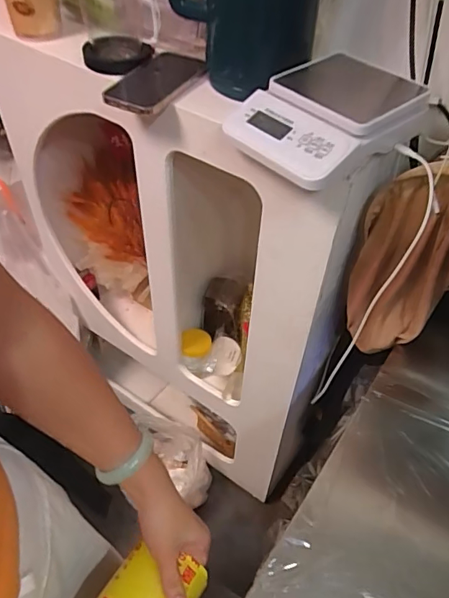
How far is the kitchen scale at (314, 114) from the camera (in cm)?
58.1
